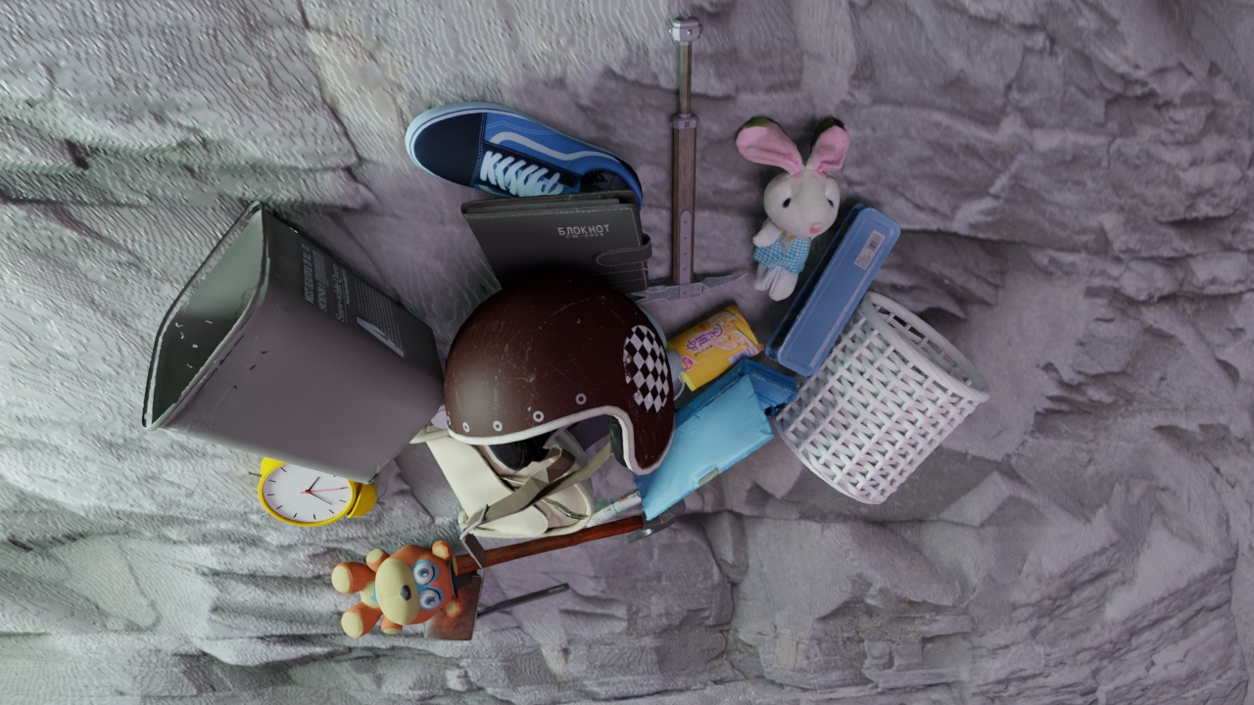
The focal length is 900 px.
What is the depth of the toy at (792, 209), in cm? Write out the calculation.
Edges: (777, 122), (774, 301)
Actual size ≈ 19.4 cm
Apparent size = √((777 − 774)² + (301 − 122)²) = 179 px
Distance = focal length × actual size ÷ apparent size = 900 × 19.4 ÷ 179 = 97.5 cm
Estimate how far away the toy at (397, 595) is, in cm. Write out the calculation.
Edges: (331, 583), (450, 558)
Actual size ≈ 15.8 cm
Apparent size = √((450 − 331)² + (583 − 558)²) = 122 px
Distance = focal length × actual size ÷ apparent size = 900 × 15.8 ÷ 122 = 116.6 cm
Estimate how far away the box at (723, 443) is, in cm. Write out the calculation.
Edges: (640, 496), (794, 379)
Actual size ≈ 23.6 cm
Apparent size = √((794 − 640)² + (496 − 379)²) = 193 px
Distance = focal length × actual size ÷ apparent size = 900 × 23.6 ÷ 193 = 110.1 cm
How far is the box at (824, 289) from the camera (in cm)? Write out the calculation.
Edges: (881, 212), (786, 368)
Actual size ≈ 21.4 cm
Apparent size = √((881 − 786)² + (368 − 212)²) = 183 px
Distance = focal length × actual size ÷ apparent size = 900 × 21.4 ÷ 183 = 105.2 cm
